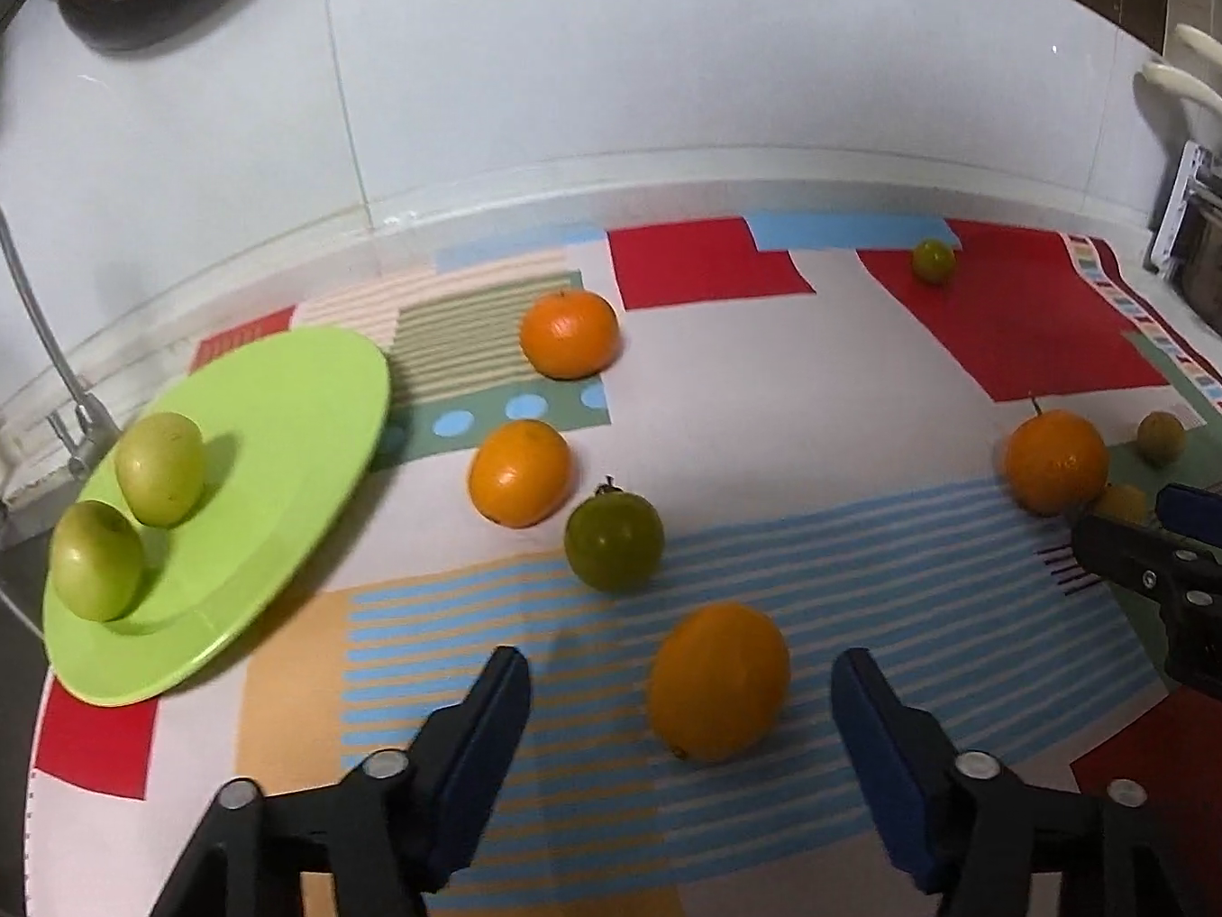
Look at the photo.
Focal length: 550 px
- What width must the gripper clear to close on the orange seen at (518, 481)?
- about 0.034 m
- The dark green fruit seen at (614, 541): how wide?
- about 0.027 m
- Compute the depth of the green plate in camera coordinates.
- about 0.210 m
